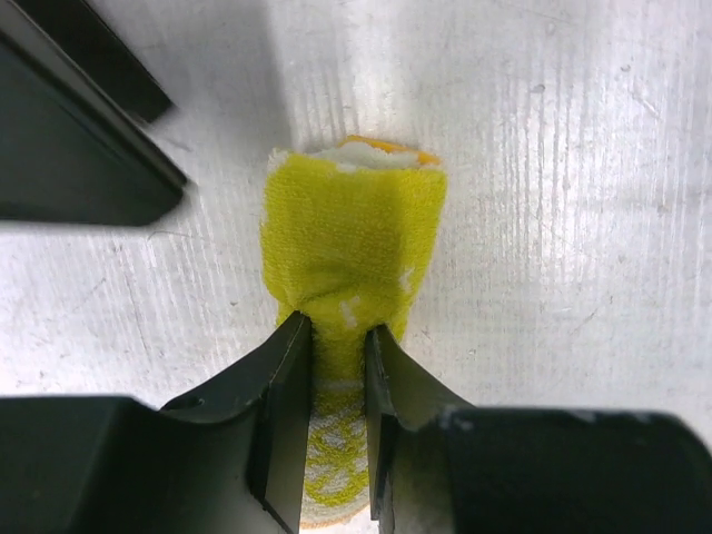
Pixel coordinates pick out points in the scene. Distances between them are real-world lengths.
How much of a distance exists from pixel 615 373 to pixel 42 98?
0.197 metres

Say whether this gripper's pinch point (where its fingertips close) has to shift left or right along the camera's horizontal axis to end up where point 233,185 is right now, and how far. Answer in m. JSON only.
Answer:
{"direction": "left", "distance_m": 0.041}

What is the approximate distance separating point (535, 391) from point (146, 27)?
0.200 metres

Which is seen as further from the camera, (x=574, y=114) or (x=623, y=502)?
(x=574, y=114)

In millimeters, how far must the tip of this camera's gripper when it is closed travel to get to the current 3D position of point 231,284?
54

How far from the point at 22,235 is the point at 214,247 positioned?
0.277 feet

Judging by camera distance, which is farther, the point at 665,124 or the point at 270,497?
the point at 665,124

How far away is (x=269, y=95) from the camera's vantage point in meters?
0.153

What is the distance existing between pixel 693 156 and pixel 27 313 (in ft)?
0.887

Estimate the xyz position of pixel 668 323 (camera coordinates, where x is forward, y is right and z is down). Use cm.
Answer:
(16.2, 11.8, 1.9)

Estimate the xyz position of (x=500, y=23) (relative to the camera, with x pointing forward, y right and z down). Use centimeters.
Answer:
(13.8, 4.7, -7.9)

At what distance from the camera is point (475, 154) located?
15.1cm

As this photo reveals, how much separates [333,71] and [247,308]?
97 millimetres

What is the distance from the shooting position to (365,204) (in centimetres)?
11.7

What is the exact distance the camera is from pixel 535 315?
16.7 cm

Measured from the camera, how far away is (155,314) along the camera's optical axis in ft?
0.613

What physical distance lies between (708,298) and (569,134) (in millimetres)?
80

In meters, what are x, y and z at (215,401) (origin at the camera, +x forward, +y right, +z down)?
(0.074, -0.024, 0.022)

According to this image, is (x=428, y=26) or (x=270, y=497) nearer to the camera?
(x=270, y=497)

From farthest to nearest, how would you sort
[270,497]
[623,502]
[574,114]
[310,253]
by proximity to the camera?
[574,114] → [310,253] → [270,497] → [623,502]

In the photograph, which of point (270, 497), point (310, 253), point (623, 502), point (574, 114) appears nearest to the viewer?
point (623, 502)

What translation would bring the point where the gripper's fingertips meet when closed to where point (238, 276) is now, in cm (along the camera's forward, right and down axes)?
(2.7, -4.1, -1.5)

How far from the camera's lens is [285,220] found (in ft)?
0.399

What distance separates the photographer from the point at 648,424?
3.3cm

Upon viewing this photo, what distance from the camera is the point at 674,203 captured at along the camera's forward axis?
0.148 metres

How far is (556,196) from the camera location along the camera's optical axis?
0.152m

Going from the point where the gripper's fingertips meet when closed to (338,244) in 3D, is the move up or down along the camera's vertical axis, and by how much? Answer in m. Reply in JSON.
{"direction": "up", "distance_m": 0.025}
